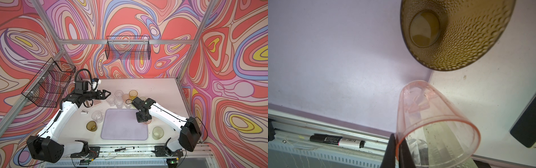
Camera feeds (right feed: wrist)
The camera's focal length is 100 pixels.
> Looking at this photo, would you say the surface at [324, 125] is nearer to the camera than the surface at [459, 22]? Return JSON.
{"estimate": false}
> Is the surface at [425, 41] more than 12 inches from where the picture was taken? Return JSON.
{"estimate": false}
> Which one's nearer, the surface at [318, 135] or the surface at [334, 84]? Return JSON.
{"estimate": "surface at [334, 84]"}
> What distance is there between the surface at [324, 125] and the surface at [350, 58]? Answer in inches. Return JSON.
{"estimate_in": 7.6}
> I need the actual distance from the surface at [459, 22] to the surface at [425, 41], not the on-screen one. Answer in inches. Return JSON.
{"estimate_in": 2.1}
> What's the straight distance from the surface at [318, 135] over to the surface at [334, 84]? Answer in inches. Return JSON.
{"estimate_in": 6.5}
